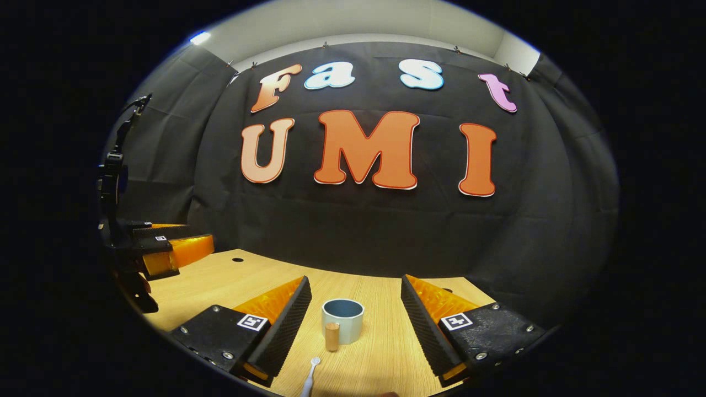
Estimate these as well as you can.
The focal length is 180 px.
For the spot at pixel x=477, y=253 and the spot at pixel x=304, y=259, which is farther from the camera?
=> The spot at pixel x=304, y=259.
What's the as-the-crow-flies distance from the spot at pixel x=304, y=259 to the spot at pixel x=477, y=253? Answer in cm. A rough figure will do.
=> Around 69 cm.
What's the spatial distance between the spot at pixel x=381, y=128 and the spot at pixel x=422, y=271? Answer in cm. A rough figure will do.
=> Around 60 cm.
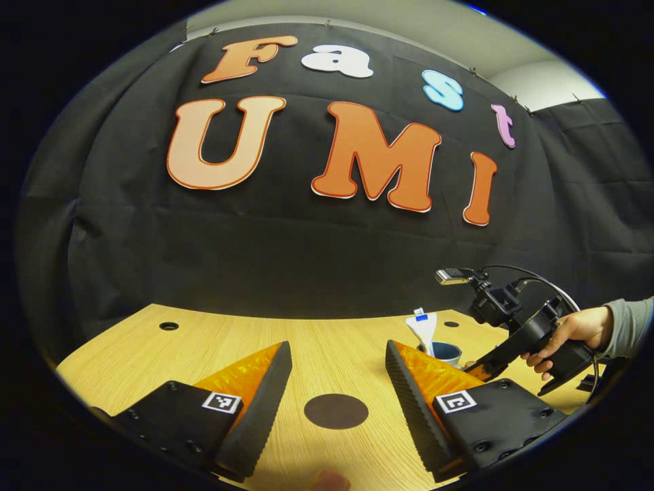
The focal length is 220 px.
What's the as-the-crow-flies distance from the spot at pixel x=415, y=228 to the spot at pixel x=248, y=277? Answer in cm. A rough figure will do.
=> Around 53 cm.
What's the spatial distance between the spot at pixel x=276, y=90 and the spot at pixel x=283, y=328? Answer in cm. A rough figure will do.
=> Around 77 cm.
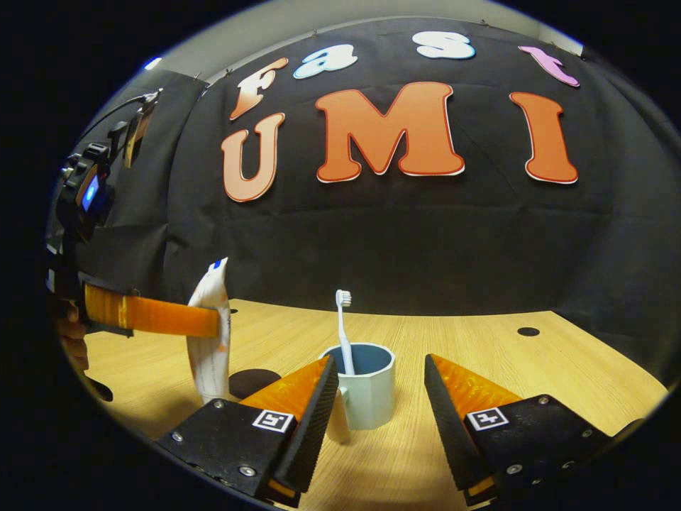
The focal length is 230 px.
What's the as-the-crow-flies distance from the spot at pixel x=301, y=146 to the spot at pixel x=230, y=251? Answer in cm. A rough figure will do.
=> Around 43 cm.
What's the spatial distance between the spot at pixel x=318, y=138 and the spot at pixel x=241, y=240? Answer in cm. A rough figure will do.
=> Around 41 cm.
